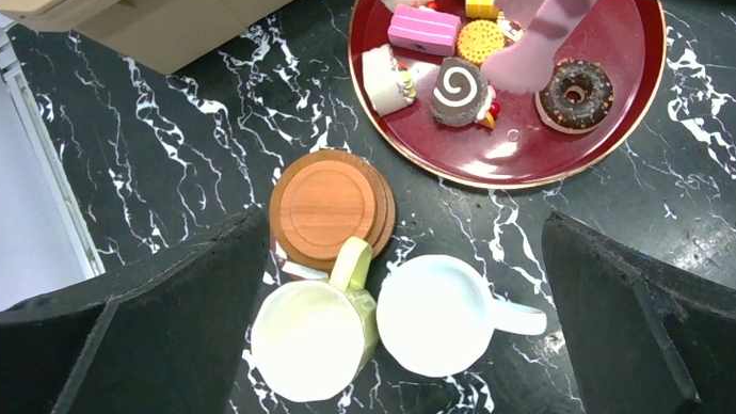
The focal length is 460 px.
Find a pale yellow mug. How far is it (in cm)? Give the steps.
Position in the image: (314, 334)
Opposite edges: (295, 281), (358, 372)
Apparent size = sqrt((358 - 295)^2 + (372 - 281)^2) = 111 px
Actual size ≈ 7.7 cm
Distance = focal length * actual size / apparent size = 460 * 7.7 / 111 = 31.9 cm
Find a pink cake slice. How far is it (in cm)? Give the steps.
Position in the image: (424, 30)
Opposite edges: (390, 23), (457, 37)
Apparent size = sqrt((457 - 390)^2 + (37 - 23)^2) = 68 px
Actual size ≈ 6.7 cm
Distance = focal length * actual size / apparent size = 460 * 6.7 / 68 = 45.3 cm
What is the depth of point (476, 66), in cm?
45.7
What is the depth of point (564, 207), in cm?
43.0
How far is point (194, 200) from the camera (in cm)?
47.5
